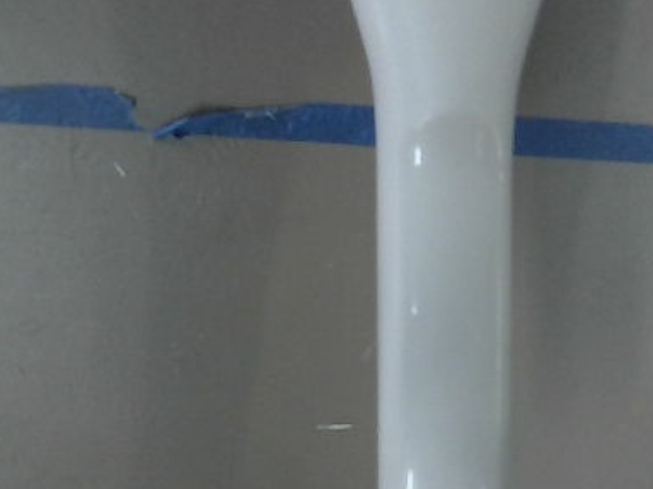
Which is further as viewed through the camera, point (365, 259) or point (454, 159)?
point (365, 259)

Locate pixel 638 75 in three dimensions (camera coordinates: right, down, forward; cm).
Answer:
(7.4, -4.0, 18.3)

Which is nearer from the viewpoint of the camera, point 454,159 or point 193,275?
point 454,159

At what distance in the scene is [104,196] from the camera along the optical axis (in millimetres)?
194

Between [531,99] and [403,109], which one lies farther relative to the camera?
[531,99]

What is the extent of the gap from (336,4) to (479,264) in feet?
0.247

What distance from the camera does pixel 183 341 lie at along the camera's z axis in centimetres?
21.3

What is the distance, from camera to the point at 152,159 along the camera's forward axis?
7.49 inches

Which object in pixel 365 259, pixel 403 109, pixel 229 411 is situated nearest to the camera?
pixel 403 109

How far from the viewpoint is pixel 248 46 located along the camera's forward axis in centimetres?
17.9

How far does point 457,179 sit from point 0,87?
0.111 meters

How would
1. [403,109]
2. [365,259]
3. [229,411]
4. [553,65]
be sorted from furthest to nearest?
1. [229,411]
2. [365,259]
3. [553,65]
4. [403,109]

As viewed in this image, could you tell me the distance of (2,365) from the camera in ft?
0.704

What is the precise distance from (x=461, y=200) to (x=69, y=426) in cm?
14.5

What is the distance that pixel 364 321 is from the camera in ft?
0.694

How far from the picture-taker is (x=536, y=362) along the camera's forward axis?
0.218 metres

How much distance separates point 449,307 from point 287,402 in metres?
0.103

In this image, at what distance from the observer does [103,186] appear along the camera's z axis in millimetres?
193

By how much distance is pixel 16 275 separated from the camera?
20.3cm

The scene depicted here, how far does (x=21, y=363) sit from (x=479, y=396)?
0.439 ft

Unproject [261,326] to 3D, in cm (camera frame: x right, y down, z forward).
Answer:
(-1.7, 2.2, 21.1)

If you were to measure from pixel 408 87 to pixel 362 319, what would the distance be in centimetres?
9.5

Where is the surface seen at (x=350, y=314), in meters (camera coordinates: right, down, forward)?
(0.006, 0.019, 0.210)
